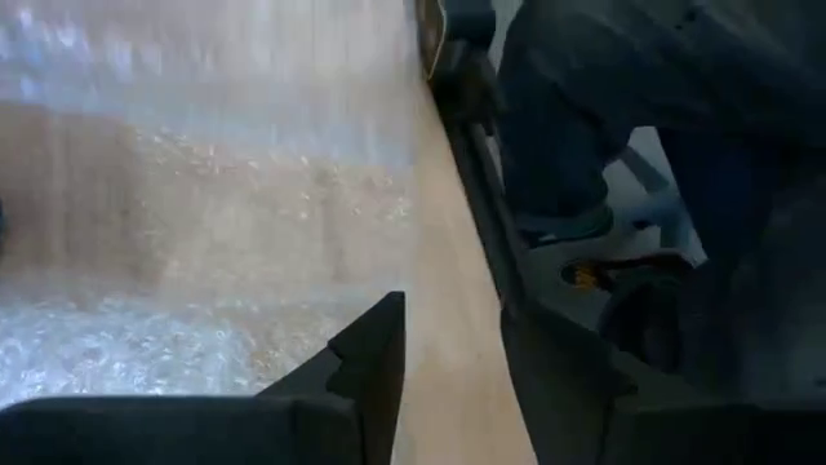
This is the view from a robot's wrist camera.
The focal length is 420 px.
Prompt: Left/right offset of the bubble wrap at <211, 142> with respect to the end effector?
A) right by 5 inches
B) left by 5 inches
Response: B

Prompt: The bubble wrap at <211, 142> — how far ahead of the fingertips along the approach axis?
A) 5 inches
B) 4 inches
C) 8 inches
D) 2 inches
Response: A

Prompt: Figure out if the end effector must move up or down in its own image frame to point at the bubble wrap at <211, 142>.
A) up
B) down
Response: A

